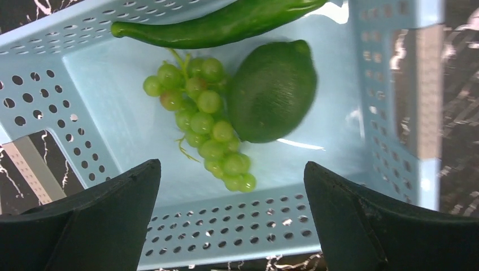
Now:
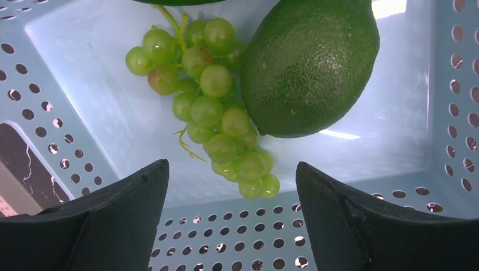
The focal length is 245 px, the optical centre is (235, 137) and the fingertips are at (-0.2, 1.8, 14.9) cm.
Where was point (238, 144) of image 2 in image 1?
[224, 148]
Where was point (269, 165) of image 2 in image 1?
[247, 165]
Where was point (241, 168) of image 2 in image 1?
[226, 165]
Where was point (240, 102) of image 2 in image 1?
[226, 117]
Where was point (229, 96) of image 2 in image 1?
[218, 112]
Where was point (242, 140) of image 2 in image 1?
[227, 145]
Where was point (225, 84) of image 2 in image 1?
[215, 104]
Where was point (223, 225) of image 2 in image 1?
[211, 216]
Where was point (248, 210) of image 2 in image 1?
[231, 204]
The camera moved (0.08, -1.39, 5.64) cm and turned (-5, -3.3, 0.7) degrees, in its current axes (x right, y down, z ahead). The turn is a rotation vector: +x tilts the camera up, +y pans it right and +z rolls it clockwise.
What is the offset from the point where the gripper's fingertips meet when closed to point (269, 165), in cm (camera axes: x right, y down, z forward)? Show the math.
In image 1: (247, 165)
Lens distortion: small
With the camera's turn undone = (247, 165) rotated by (5, 3.3, -0.7) degrees = (261, 143)
Disparity in y = 143 - 165 = -22 px
Pixels from centre = 143 - 137 = 6 px
Depth = (focal length * move down - pixels from centre * move ahead) / disparity = (245 * (-1.39) - 6 * 5.64) / (-22) = (-340.55 - 33.84) / (-22) = -374.39 / (-22) = 17.0 cm
Right of the camera = (x - centre x) * depth / focal length = (269 - 235) * 17.0 / 245 = 2.4 cm
Down from the camera = (y - centre y) * depth / focal length = (165 - 137) * 17.0 / 245 = 1.9 cm
Offset = (right, down, depth) - fingertips = (2.4, 1.9, 17.0) - (-0.2, 1.8, 14.9) = (2.6, 0.1, 2.1) cm
Between the fingers? maybe
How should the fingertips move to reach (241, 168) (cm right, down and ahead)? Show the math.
In image 1: (226, 165)
Lens distortion: small
With the camera's turn undone = (226, 165) rotated by (5, 3.3, -0.7) degrees = (240, 144)
Disparity in y = 144 - 168 = -24 px
Pixels from centre = 144 - 137 = 7 px
Depth = (focal length * move down - pixels from centre * move ahead) / disparity = (245 * (-1.39) - 7 * 5.64) / (-24) = (-340.55 - 39.48) / (-24) = -380.03 / (-24) = 15.8 cm
Right of the camera = (x - centre x) * depth / focal length = (241 - 235) * 15.8 / 245 = 0.4 cm
Down from the camera = (y - centre y) * depth / focal length = (168 - 137) * 15.8 / 245 = 2.0 cm
Offset = (right, down, depth) - fingertips = (0.4, 2.0, 15.8) - (-0.2, 1.8, 14.9) = (0.6, 0.2, 0.9) cm
Between the fingers? yes
